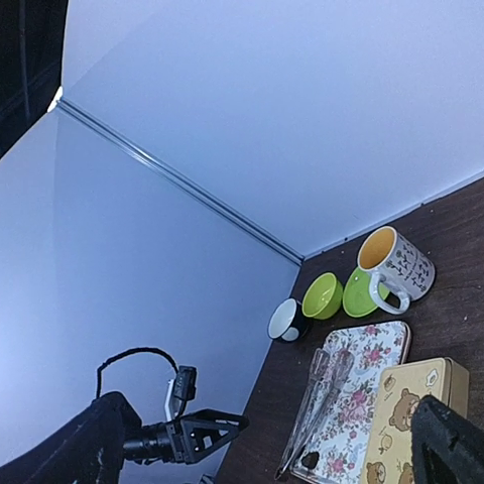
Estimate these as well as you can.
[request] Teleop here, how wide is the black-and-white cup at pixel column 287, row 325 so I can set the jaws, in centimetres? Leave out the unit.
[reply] 10.0
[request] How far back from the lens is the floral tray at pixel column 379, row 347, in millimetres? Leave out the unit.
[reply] 559
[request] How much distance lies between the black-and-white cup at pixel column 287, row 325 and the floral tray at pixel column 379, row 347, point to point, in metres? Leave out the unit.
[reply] 0.266
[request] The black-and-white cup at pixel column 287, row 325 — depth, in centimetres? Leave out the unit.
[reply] 78.1
